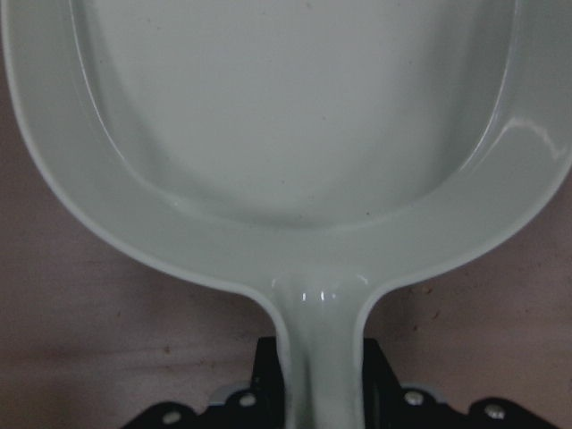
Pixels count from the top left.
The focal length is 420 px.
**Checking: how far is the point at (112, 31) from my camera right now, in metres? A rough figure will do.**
Depth: 0.18 metres.

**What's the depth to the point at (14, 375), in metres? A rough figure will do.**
I'd say 0.22 metres.

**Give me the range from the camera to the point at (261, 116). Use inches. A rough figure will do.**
Estimated at 8 inches.

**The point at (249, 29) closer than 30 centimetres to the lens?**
yes

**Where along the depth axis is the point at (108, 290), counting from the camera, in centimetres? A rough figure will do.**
I'd estimate 22 centimetres.

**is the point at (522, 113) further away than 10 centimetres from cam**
yes

